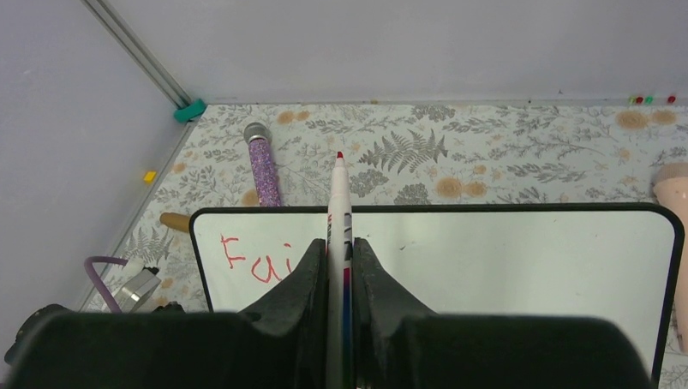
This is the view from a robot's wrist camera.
Q1. Can you measure the marker at <338, 194> to the spot at pixel <349, 11>? Tell me briefly.
A1. They're about 52.0 cm apart.

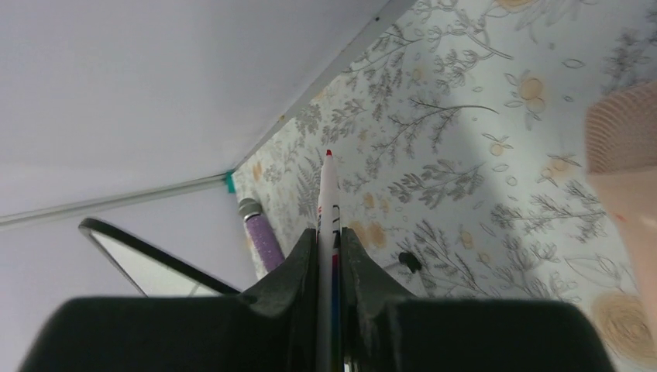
Q2. Can you measure the spot at pixel <104, 104> to the spot at pixel <548, 156>? Tell me briefly.
A2. They're about 38.4 cm apart.

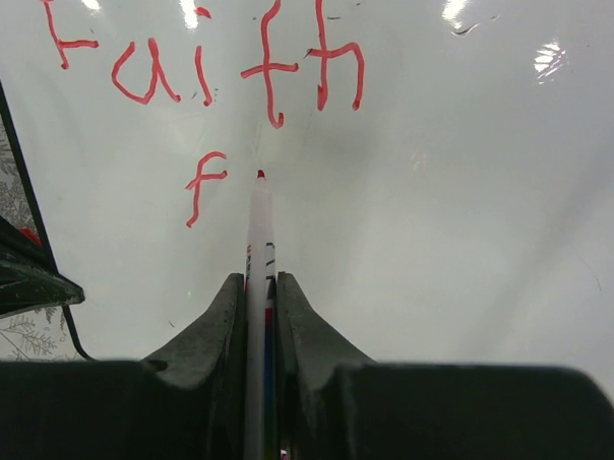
Q3. Can you measure the spot at pixel <392, 251> to the spot at pixel <365, 40>? Tell me briefly.
A3. They're about 11.4 cm apart.

